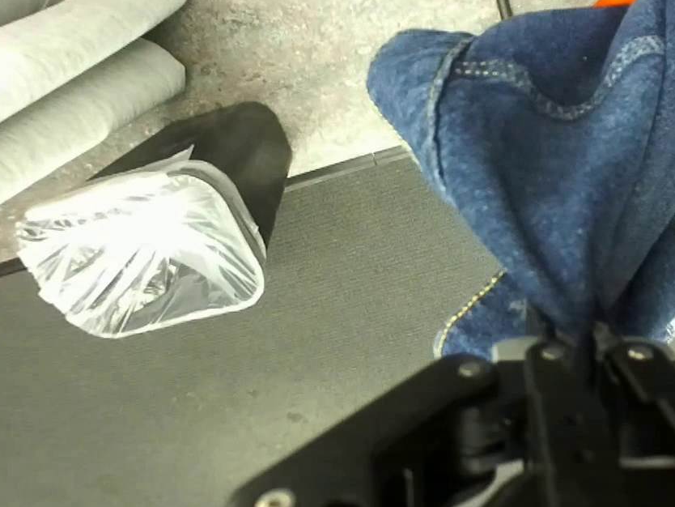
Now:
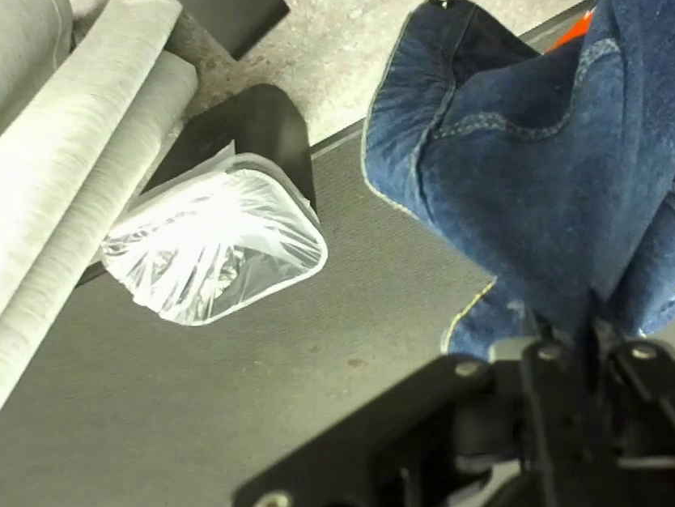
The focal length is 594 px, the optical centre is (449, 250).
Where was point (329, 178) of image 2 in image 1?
[305, 214]
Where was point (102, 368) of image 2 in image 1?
[25, 365]
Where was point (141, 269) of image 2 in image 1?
[56, 261]
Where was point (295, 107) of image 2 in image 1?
[283, 132]
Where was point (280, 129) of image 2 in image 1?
[255, 148]
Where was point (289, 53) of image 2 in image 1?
[287, 76]
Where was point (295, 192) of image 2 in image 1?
[244, 214]
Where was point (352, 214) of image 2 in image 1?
[323, 256]
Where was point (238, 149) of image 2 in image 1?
[194, 155]
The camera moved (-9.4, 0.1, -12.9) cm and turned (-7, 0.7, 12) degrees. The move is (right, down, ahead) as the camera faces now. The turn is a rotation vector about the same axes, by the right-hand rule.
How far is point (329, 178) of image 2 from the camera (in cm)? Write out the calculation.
In image 1: (305, 214)
Lens distortion: small
With the camera's turn undone = (305, 214) rotated by (7, -0.7, -12) degrees = (284, 173)
Parallax in x = 284 - 329 = -45 px
Pixels from centre = 284 - 449 = -165 px
Depth = (focal length * move right - pixels from centre * move ahead) / parallax = (594 * (-9.4) - (-165) * (-12.9)) / (-45) = (-5583.6 - 2128.5) / (-45) = -7712.1 / (-45) = 171.4 cm
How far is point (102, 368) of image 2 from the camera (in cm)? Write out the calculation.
In image 1: (25, 365)
Lens distortion: small
With the camera's turn undone = (25, 365) rotated by (7, -0.7, -12) degrees = (50, 377)
Parallax in x = 50 - 102 = -52 px
Pixels from centre = 50 - 449 = -399 px
Depth = (focal length * move right - pixels from centre * move ahead) / parallax = (594 * (-9.4) - (-399) * (-12.9)) / (-52) = (-5583.6 - 5147.1) / (-52) = -10730.7 / (-52) = 206.4 cm
